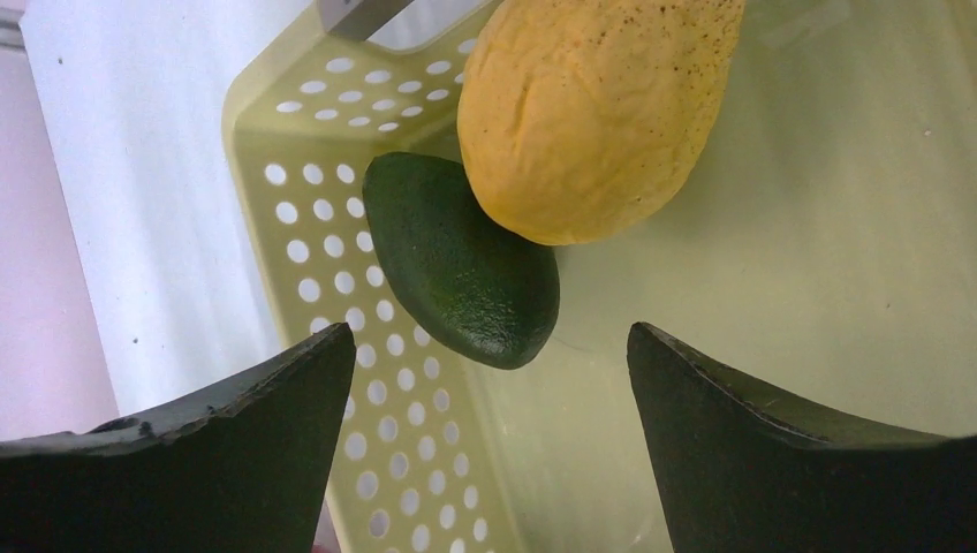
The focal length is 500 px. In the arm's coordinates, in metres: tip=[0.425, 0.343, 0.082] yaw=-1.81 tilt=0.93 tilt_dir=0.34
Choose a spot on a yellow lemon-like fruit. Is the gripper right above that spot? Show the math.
Yellow lemon-like fruit: pixel (589, 108)
Spot straight below the gripper: (516, 326)
Offset right in the image: about 0.035 m
Offset up in the image: about 0.060 m
Image right, in the arm's axes = (cos(yaw), sin(yaw)) = (cos(-1.81), sin(-1.81)) = (-0.237, -0.972)
Image up, in the arm's axes = (-sin(yaw), cos(yaw)) = (0.972, -0.237)
Move = offset right * image right + offset up * image up = 0.035 * (-0.237, -0.972) + 0.060 * (0.972, -0.237) = (0.050, -0.048) m
Target = tip + move = (0.425, 0.343) + (0.050, -0.048) = (0.475, 0.295) m
Distance to move = sqrt(0.050^2 + (-0.048)^2) = 0.069 m
Lined up (within 0.02 m)? 0.069 >= 0.02, so no
